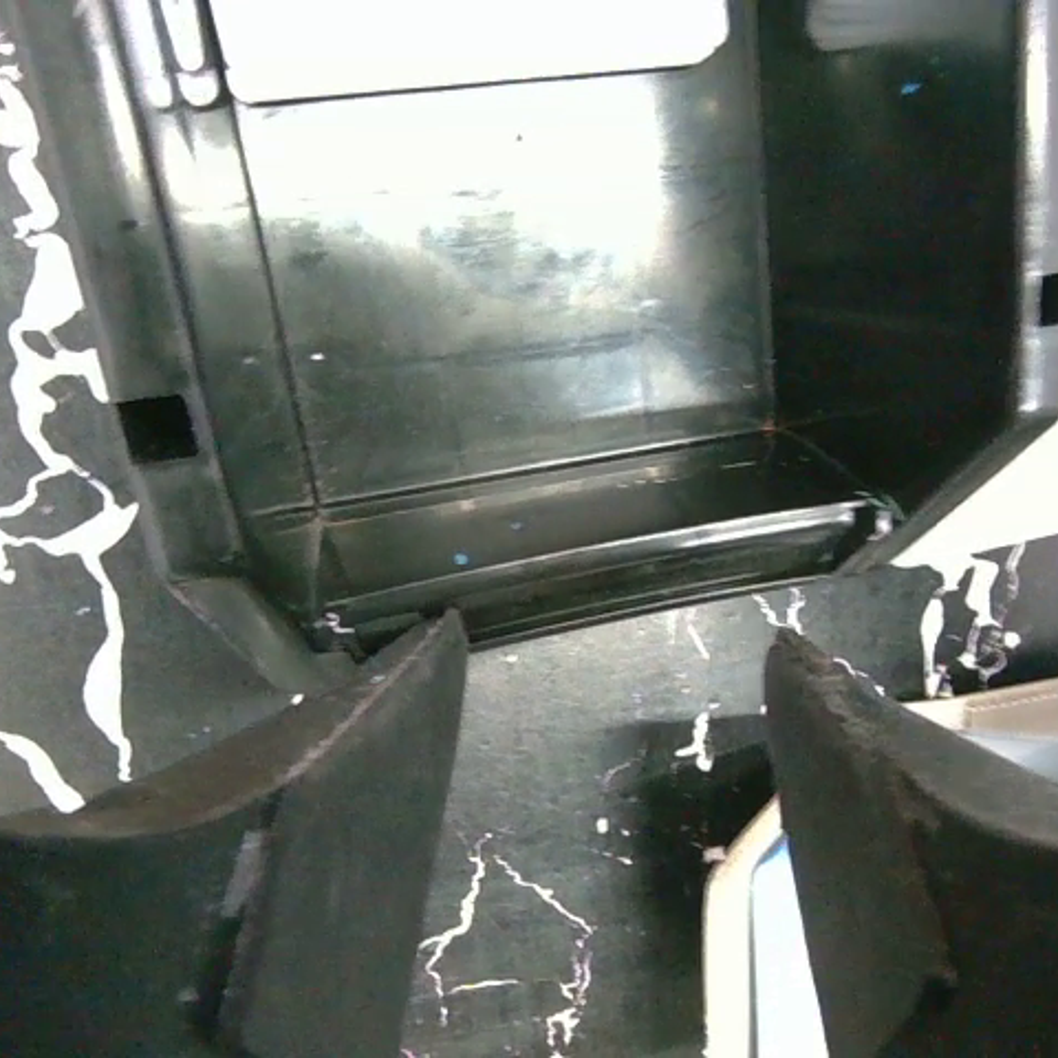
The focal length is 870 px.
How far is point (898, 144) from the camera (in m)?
0.13
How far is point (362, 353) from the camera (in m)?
0.17
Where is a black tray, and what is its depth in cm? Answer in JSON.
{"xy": [560, 351], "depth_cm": 17.8}
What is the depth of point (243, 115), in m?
0.15
